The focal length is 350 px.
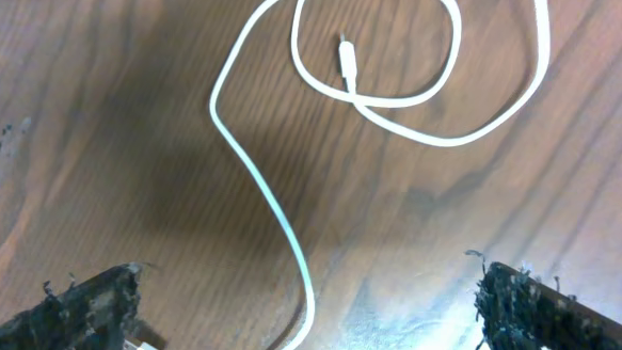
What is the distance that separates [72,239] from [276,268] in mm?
122

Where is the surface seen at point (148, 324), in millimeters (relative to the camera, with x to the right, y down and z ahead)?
(-89, 82, 185)

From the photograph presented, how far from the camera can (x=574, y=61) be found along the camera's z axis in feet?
0.623

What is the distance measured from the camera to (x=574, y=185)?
0.180m

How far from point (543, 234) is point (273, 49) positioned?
0.176 m

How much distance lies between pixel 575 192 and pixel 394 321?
0.114m

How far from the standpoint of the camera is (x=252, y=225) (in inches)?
7.44

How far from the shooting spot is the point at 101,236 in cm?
19.4

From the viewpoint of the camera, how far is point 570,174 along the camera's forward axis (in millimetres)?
181

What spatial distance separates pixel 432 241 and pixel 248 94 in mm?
130

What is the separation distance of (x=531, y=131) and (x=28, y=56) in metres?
0.305

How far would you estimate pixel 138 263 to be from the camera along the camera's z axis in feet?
0.624

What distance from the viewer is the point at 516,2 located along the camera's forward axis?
0.645 ft

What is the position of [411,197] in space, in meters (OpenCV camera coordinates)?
(0.053, 0.012, 0.185)

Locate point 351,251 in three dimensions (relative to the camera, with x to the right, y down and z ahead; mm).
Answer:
(21, 40, 183)

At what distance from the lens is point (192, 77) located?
0.671ft

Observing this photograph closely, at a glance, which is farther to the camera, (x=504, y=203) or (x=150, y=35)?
(x=150, y=35)

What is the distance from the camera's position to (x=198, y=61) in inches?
8.10

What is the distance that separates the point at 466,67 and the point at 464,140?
4.1 centimetres

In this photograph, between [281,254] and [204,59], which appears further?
[204,59]

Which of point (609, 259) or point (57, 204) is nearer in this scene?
point (609, 259)
